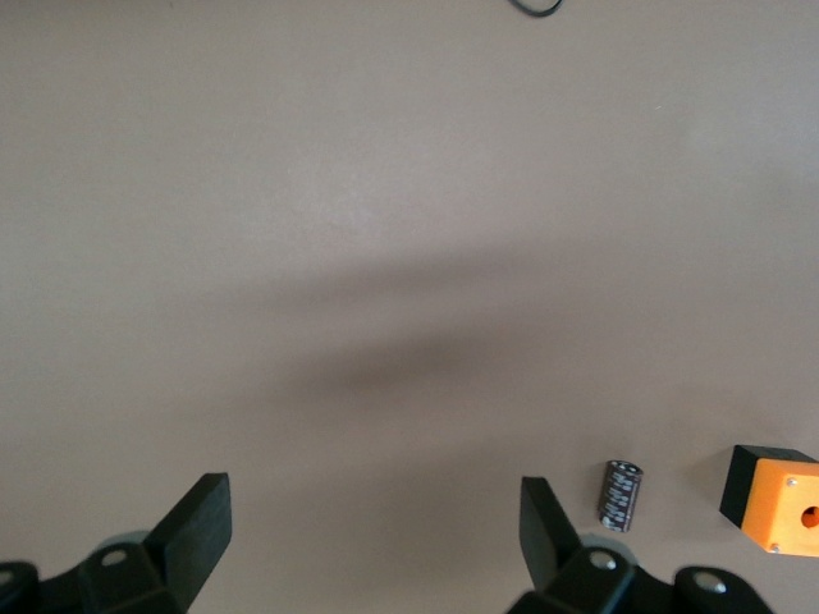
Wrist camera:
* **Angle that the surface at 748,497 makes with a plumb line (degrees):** 0
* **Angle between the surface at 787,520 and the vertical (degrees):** 89
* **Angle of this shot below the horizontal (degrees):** 81
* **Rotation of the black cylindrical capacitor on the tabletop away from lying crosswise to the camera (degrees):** 81
